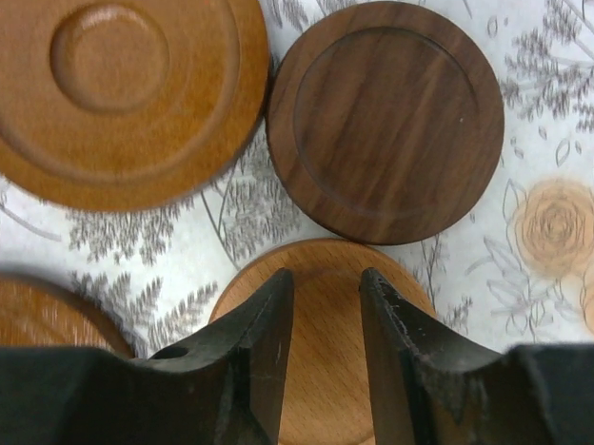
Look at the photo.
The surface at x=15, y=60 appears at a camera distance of 14.8 cm.
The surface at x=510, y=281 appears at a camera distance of 15.8 cm.
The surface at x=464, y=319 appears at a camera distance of 15.9 cm.
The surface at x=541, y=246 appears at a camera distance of 15.8 cm.
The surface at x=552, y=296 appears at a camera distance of 15.8 cm.
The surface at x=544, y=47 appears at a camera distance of 15.5 cm.
